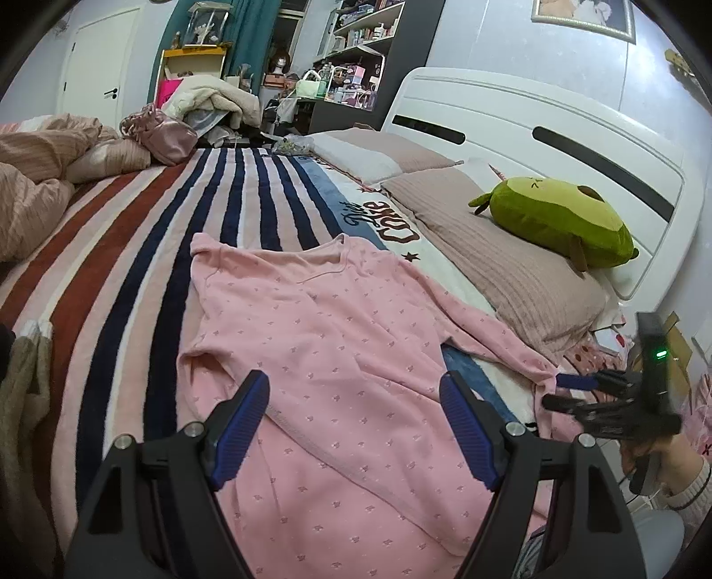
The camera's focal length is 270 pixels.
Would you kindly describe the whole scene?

This is a bedroom where a pink long-sleeved garment with a small pattern is spread out on a bed with a striped cover. Pillows and a green plush toy rest by the white headboard, while bunched bedding, a handbag and cluttered shelves are further back. Two gripper jaws with blue pads are in the foreground, and a hand on the right holds another dark gripper device at the garment's sleeve.

Calculate the distance from the ribbed pillow @ (503,263) to the point at (409,108). In meters, please.

1.138 m

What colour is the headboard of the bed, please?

Mostly white

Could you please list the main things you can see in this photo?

There is a bed with a headboard, a striped bed cover, pillows, a plush toy, a long-sleeved garment, a handbag, a door, curtains, shelves and gripper jaws.

Report the depth value at the point at (409,108). In meters, please.

1.111 m

What's the camera's distance to the ribbed pillow @ (503,263)? In meters, please.

0.432 m

What distance separates the point at (517,358) from the camera? In meters, please.

0.302 m

